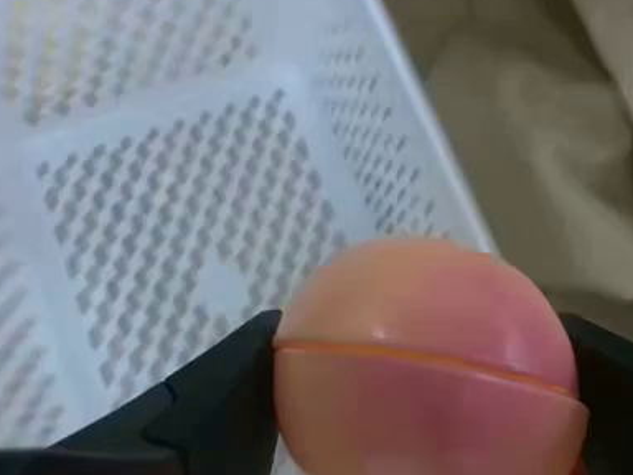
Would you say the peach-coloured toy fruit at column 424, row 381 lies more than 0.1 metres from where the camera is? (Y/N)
N
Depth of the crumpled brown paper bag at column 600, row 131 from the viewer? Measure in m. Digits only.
0.181
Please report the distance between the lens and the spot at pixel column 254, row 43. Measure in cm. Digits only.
21.3
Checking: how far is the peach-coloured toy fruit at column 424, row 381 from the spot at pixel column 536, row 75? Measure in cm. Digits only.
16.0
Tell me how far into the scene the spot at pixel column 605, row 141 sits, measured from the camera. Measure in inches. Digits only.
7.1
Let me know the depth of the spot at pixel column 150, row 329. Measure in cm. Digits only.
21.0
